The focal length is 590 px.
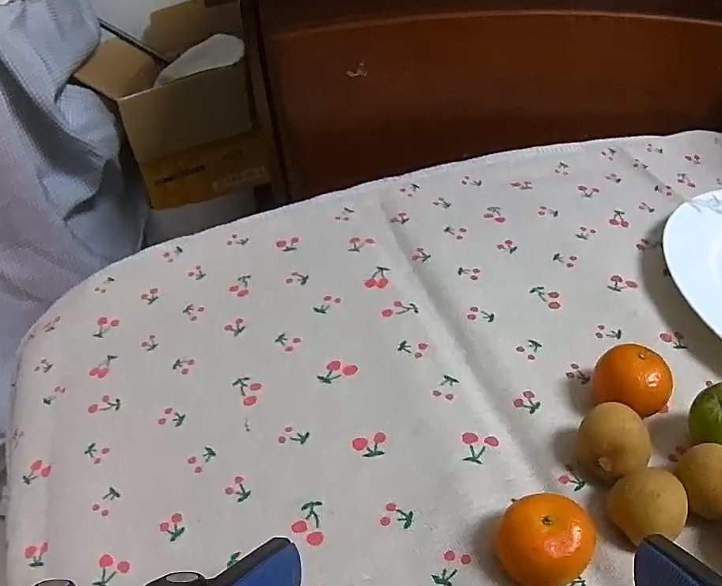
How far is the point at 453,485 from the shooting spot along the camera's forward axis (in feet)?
0.684

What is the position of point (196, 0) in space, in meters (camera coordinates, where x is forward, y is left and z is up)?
(0.712, 0.234, 0.400)

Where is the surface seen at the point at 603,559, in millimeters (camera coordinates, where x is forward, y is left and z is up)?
(174, -81, -90)

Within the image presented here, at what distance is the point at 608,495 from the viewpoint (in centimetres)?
19.4

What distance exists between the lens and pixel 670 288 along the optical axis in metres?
0.283

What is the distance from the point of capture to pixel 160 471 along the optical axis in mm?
233

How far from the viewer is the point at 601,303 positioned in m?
0.279

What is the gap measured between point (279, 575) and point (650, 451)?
0.158 m

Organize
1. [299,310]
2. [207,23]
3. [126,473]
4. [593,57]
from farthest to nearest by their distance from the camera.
[207,23]
[593,57]
[299,310]
[126,473]

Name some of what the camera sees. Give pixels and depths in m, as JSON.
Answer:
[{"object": "cherry-print cloth", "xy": [342, 363], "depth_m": 0.268}]

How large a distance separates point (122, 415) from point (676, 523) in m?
0.241

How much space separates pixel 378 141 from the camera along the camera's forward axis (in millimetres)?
439

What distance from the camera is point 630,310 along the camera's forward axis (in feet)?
0.891

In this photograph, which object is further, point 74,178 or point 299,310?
point 74,178

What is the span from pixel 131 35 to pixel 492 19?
0.562 m

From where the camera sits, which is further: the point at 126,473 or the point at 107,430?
the point at 107,430

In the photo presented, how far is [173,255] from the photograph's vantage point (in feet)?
1.155

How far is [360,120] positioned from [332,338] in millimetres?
209
